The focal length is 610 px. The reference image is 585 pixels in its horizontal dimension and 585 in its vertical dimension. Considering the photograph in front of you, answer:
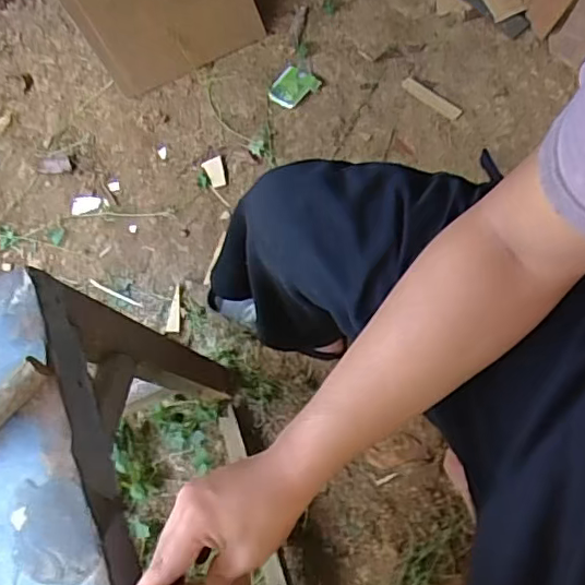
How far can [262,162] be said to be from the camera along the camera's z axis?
3.818 feet

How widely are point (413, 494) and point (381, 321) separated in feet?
2.062

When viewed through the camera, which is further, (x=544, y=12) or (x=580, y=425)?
(x=544, y=12)

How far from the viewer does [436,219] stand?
532 millimetres

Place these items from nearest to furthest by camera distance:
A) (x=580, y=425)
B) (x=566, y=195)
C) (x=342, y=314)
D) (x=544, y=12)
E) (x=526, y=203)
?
1. (x=566, y=195)
2. (x=526, y=203)
3. (x=580, y=425)
4. (x=342, y=314)
5. (x=544, y=12)

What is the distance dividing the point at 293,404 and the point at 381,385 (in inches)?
24.28

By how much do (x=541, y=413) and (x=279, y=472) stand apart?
0.210m

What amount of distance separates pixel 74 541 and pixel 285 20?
3.428ft

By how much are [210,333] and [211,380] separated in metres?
0.163

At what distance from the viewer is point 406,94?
1.180 metres

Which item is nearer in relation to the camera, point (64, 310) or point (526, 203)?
point (526, 203)

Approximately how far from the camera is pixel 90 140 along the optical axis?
1.246 m

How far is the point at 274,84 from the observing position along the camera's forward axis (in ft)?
3.942

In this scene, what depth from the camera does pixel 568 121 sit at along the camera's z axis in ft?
1.193

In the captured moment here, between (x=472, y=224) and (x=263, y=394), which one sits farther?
(x=263, y=394)

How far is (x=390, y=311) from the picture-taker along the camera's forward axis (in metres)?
0.476

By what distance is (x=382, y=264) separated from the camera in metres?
0.541

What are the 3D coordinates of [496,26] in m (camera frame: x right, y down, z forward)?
(0.423, -0.553, 1.225)

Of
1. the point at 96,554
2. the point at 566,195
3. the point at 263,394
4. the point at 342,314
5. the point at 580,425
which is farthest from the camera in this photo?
the point at 263,394

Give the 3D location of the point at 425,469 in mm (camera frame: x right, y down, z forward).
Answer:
(219, 291, 1011)

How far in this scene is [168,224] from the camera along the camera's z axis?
3.846 feet

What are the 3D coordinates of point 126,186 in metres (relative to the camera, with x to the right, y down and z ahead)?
(-0.325, -0.210, 1.207)

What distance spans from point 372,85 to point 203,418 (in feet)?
2.327
